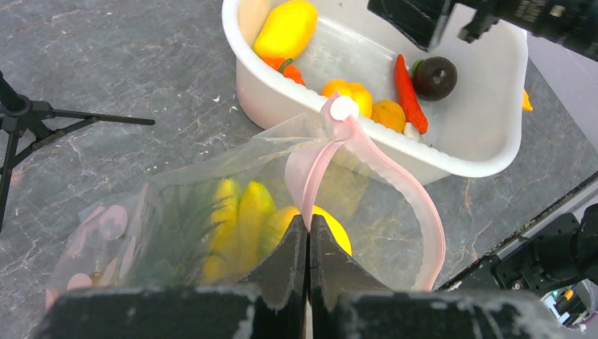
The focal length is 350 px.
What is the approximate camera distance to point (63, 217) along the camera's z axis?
0.366 m

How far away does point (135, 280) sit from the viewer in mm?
351

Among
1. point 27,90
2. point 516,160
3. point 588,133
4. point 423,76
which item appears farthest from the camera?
point 588,133

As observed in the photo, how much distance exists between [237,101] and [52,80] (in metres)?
0.210

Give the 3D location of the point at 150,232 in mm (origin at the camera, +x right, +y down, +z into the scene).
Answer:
(-157, 67, 374)

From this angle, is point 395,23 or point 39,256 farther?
point 39,256

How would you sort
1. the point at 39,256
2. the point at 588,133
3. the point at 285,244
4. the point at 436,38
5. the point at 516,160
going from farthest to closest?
the point at 588,133
the point at 516,160
the point at 39,256
the point at 436,38
the point at 285,244

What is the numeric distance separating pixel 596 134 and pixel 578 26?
0.530 meters

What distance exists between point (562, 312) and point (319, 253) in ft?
1.842

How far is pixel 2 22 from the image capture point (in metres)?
0.426

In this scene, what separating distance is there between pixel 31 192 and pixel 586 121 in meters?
0.868

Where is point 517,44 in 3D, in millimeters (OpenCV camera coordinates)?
(284, -163, 442)

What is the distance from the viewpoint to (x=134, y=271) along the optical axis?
356 mm

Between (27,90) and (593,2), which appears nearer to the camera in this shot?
(593,2)

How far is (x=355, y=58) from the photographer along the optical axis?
1.760 feet

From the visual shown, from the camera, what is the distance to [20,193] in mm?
365

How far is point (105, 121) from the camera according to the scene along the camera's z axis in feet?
1.354

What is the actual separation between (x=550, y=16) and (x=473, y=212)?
0.315 metres

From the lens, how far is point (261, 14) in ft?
1.469

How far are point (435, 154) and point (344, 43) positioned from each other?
0.940 ft

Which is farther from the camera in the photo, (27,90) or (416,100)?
(416,100)

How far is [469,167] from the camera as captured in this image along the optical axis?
32.9cm

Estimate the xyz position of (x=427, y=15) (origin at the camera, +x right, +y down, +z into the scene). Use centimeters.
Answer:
(10.5, -12.5, 28.1)
